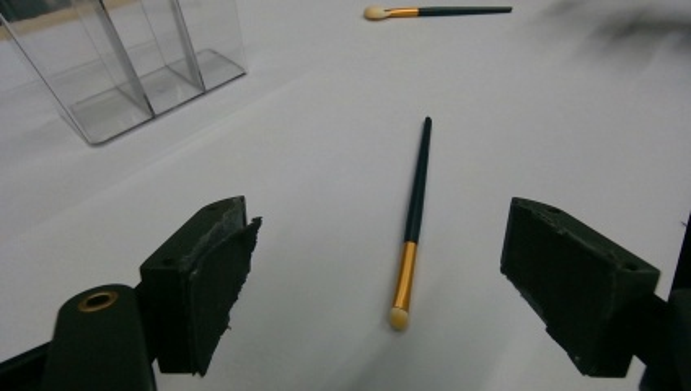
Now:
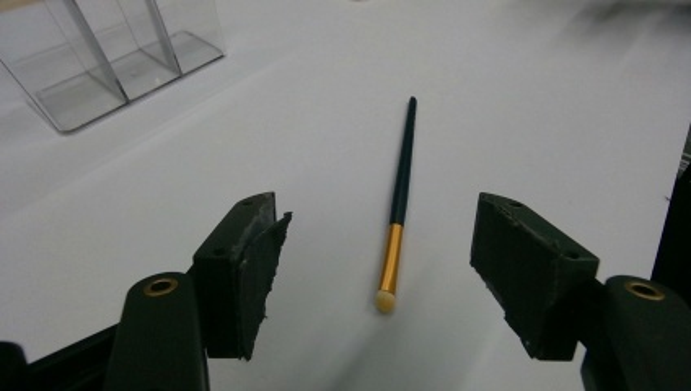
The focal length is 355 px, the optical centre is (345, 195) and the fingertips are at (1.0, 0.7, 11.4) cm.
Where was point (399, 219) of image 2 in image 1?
[413, 237]
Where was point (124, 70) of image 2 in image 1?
[152, 86]
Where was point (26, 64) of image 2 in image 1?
[62, 78]
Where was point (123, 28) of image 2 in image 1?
[152, 45]
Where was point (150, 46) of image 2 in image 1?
[177, 63]
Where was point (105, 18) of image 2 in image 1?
[136, 36]
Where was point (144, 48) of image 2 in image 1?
[170, 64]
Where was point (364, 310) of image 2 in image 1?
[375, 326]
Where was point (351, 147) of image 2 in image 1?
[365, 164]
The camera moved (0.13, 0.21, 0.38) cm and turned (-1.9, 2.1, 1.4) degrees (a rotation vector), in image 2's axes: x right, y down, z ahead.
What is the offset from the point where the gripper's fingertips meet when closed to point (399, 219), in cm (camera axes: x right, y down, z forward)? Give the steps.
Match in image 1: (413, 237)
Lens distortion: small
With the camera's turn undone = (413, 237) rotated by (1.9, -2.1, -1.4) degrees = (400, 223)
Disparity in y = 223 - 219 = 4 px, too small to triangulate
Depth: about 17.9 cm
Right of the camera = (x - centre x) * depth / focal length = (399 - 345) * 17.9 / 355 = 2.7 cm
Down from the camera = (y - centre y) * depth / focal length = (219 - 195) * 17.9 / 355 = 1.2 cm
From the fingertips = (right, down, depth) - fingertips = (2.7, 1.2, 17.9) - (1.0, 0.7, 11.4) = (1.7, 0.5, 6.5) cm
Would the fingertips close on that exact spot? no
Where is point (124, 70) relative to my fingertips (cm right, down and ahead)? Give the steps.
Match in image 1: (152, 86)
Lens distortion: small
With the camera's turn undone = (152, 86) rotated by (1.9, -2.1, -1.4) degrees = (130, 76)
Disparity in x = 130 - 124 = 6 px, too small to triangulate
Depth: about 22.5 cm
Right of the camera: about -14.2 cm
Down from the camera: about -8.0 cm
From the fingertips = (right, down, depth) - fingertips = (-14.2, -8.0, 22.5) - (1.0, 0.7, 11.4) = (-15.2, -8.7, 11.1) cm
Would the fingertips close on that exact spot? no
